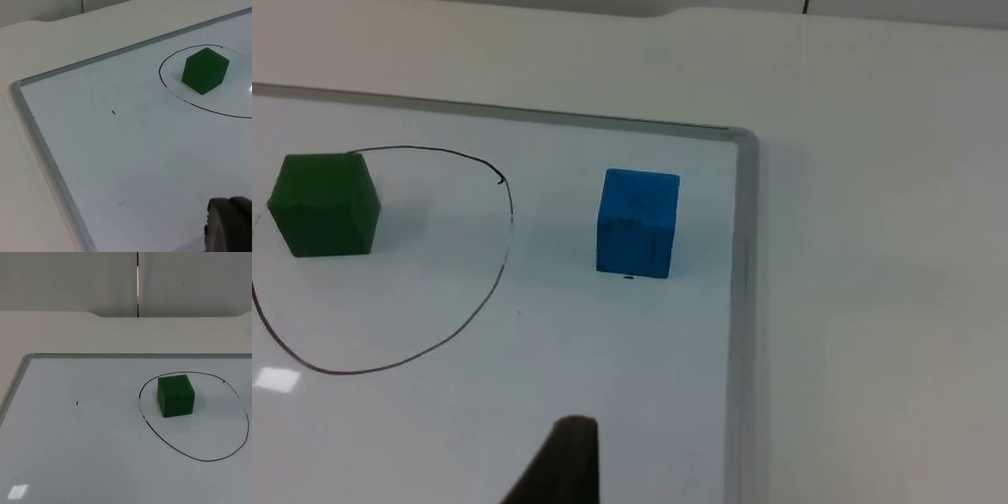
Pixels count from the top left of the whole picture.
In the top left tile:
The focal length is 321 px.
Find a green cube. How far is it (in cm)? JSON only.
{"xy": [205, 69], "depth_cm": 52.1}
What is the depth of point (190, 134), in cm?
49.4
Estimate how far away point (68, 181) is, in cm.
44.4
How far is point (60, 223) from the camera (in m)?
0.405
